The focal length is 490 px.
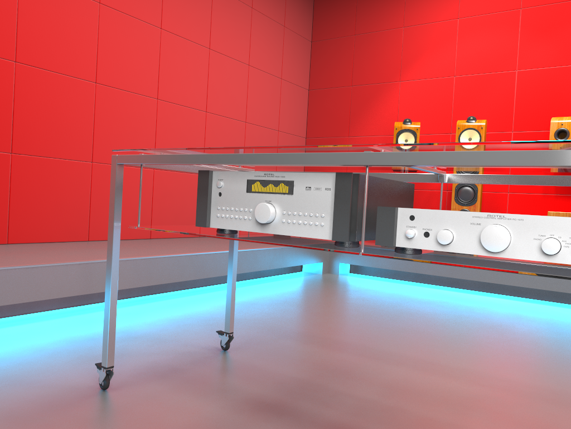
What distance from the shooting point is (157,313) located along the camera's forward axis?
2.39m

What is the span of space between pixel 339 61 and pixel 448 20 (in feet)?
3.57

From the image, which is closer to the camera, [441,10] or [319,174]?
[319,174]

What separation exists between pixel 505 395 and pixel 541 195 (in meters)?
2.81

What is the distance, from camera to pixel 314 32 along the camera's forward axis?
5141 mm

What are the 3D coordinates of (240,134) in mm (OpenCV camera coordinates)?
(-395, -691, 4302)

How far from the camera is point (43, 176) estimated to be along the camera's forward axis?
2877mm

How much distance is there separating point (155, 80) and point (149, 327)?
6.62ft

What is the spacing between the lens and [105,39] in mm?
3156

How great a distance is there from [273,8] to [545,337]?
11.8 feet

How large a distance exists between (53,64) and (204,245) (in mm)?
1420

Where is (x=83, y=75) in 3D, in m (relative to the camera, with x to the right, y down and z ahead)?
(-1.24, -0.86, 3.05)

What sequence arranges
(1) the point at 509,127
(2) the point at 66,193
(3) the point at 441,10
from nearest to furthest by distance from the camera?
(2) the point at 66,193, (1) the point at 509,127, (3) the point at 441,10

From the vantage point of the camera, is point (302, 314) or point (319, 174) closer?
point (319, 174)

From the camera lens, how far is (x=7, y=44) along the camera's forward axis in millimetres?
2669

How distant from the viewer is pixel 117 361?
167 centimetres

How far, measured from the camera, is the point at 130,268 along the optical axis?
2.45 m

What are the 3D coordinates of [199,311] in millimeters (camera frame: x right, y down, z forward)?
(-430, 485, 2467)

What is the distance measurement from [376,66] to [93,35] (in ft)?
8.74

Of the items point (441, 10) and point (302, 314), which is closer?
point (302, 314)

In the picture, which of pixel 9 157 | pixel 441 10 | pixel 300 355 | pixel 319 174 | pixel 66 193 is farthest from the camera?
pixel 441 10

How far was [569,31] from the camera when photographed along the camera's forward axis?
3833mm

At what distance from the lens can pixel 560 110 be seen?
386cm
